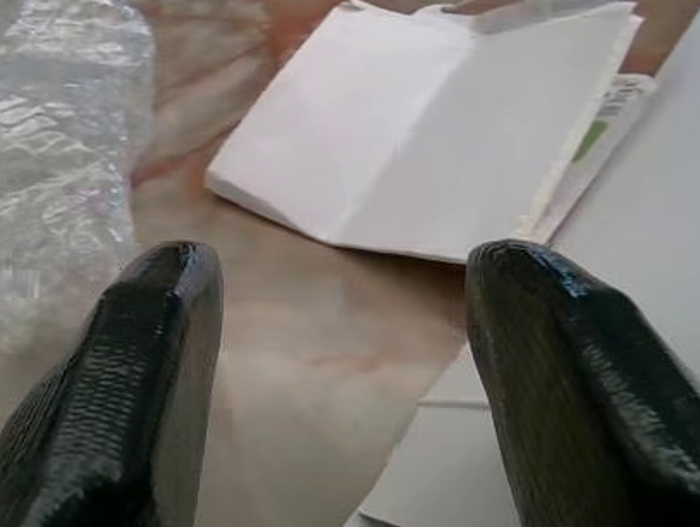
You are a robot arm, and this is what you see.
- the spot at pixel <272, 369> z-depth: 0.16 m
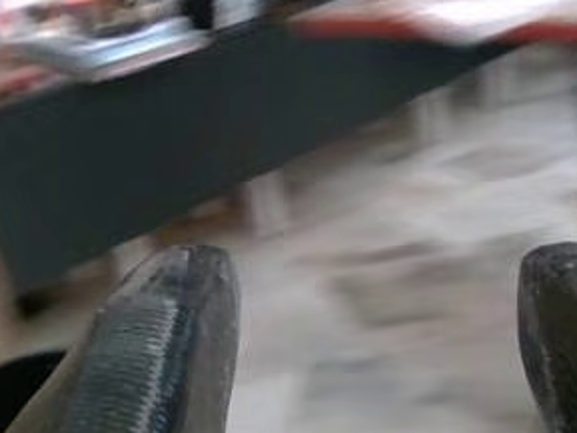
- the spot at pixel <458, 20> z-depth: 0.83 m
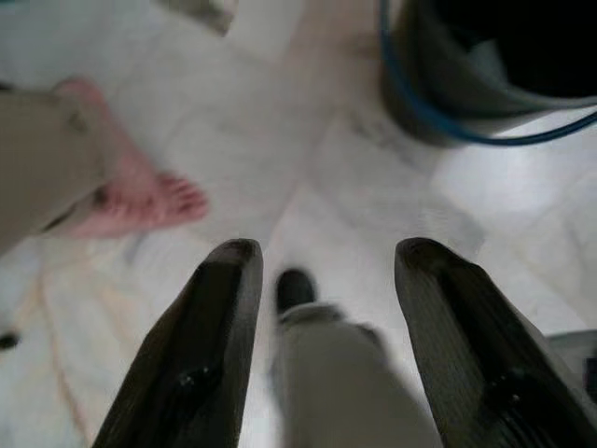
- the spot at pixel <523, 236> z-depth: 0.66 m
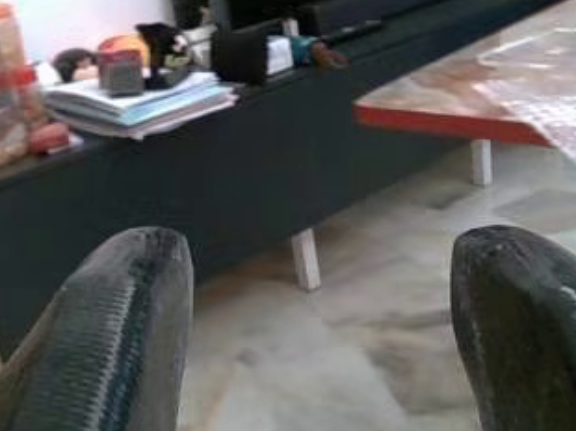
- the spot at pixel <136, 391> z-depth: 0.07 m
